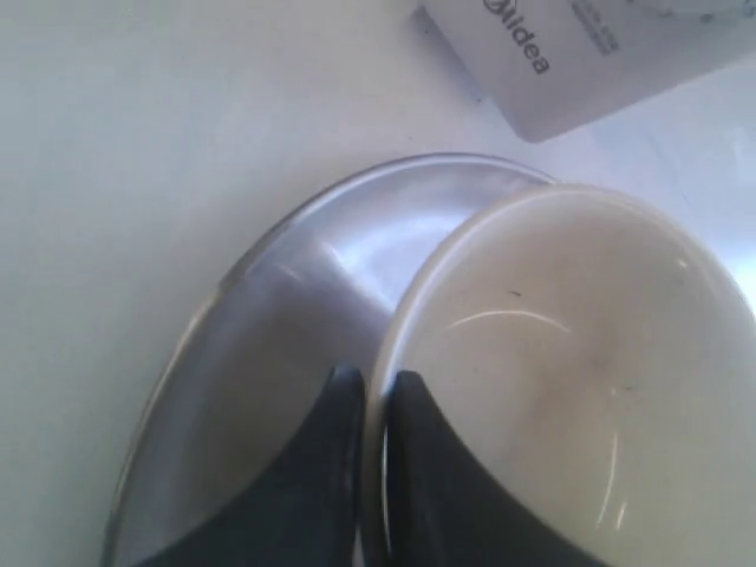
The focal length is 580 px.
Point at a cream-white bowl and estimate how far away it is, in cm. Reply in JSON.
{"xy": [567, 378], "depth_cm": 17.9}
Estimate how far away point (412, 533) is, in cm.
6.7
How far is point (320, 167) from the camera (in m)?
0.208
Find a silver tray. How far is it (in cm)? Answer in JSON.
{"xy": [285, 356], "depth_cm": 18.0}
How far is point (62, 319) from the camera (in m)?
0.156
